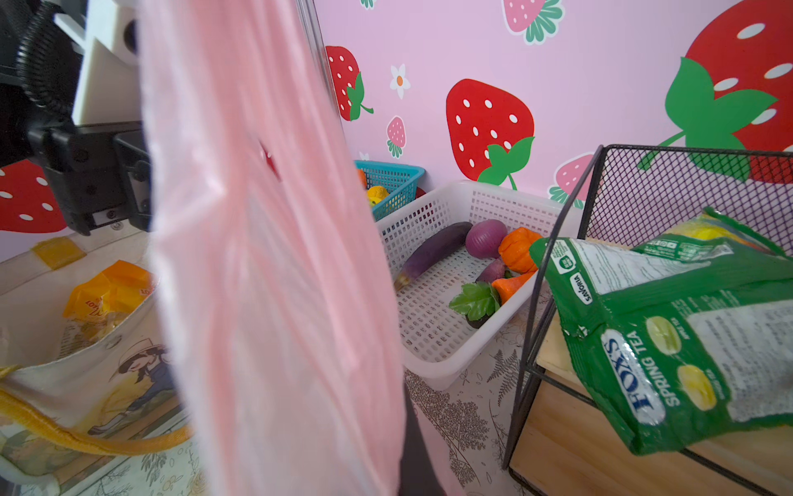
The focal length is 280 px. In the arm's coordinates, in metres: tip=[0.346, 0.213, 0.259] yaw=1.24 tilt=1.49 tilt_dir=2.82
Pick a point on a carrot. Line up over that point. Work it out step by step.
Carrot: at (505, 284)
Spot straight below the gripper: below the picture
Offset right in the picture ≈ 0.135 m
Offset up in the picture ≈ 0.231 m
Picture right, in the arm's axes = (cos(yaw), sin(yaw)) = (cos(1.24), sin(1.24)) = (0.325, 0.946)
Picture up, in the arm's axes = (-sin(yaw), cos(yaw)) = (-0.946, 0.325)
Move = offset right × picture right + offset up × picture up = 0.135 × (0.325, 0.946) + 0.231 × (-0.946, 0.325) = (-0.175, 0.203) m
Target = tip + move = (0.346, 0.213) + (-0.175, 0.203) = (0.171, 0.416) m
Distance to move = √((-0.175)² + 0.203²) = 0.268 m
Lined up before moving (within 0.02 m)? 0.268 ≥ 0.02, so no
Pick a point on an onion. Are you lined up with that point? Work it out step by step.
Onion: at (485, 234)
Spot straight below the gripper: below the picture
Offset right in the picture ≈ 0.146 m
Offset up in the picture ≈ 0.354 m
Picture right, in the arm's axes = (cos(yaw), sin(yaw)) = (cos(1.24), sin(1.24)) = (0.325, 0.946)
Picture up, in the arm's axes = (-sin(yaw), cos(yaw)) = (-0.946, 0.325)
Move = offset right × picture right + offset up × picture up = 0.146 × (0.325, 0.946) + 0.354 × (-0.946, 0.325) = (-0.287, 0.253) m
Target = tip + move = (0.346, 0.213) + (-0.287, 0.253) = (0.059, 0.466) m
Distance to move = √((-0.287)² + 0.253²) = 0.383 m
Lined up (within 0.02 m)? 0.383 ≥ 0.02, so no
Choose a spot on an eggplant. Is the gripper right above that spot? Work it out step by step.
Eggplant: at (447, 240)
Spot straight below the gripper: below the picture
Offset right in the picture ≈ 0.086 m
Offset up in the picture ≈ 0.387 m
Picture right, in the arm's axes = (cos(yaw), sin(yaw)) = (cos(1.24), sin(1.24)) = (0.325, 0.946)
Picture up, in the arm's axes = (-sin(yaw), cos(yaw)) = (-0.946, 0.325)
Move = offset right × picture right + offset up × picture up = 0.086 × (0.325, 0.946) + 0.387 × (-0.946, 0.325) = (-0.338, 0.207) m
Target = tip + move = (0.346, 0.213) + (-0.338, 0.207) = (0.008, 0.420) m
Distance to move = √((-0.338)² + 0.207²) = 0.396 m
Lined up (within 0.02 m)? 0.396 ≥ 0.02, so no
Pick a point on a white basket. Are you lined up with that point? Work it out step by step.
White basket: at (442, 343)
Spot straight below the gripper: below the picture
Offset right in the picture ≈ 0.046 m
Offset up in the picture ≈ 0.207 m
Picture right, in the arm's axes = (cos(yaw), sin(yaw)) = (cos(1.24), sin(1.24)) = (0.325, 0.946)
Picture up, in the arm's axes = (-sin(yaw), cos(yaw)) = (-0.946, 0.325)
Move = offset right × picture right + offset up × picture up = 0.046 × (0.325, 0.946) + 0.207 × (-0.946, 0.325) = (-0.181, 0.111) m
Target = tip + move = (0.346, 0.213) + (-0.181, 0.111) = (0.165, 0.324) m
Distance to move = √((-0.181)² + 0.111²) = 0.212 m
Lined up (within 0.02 m)? 0.212 ≥ 0.02, so no
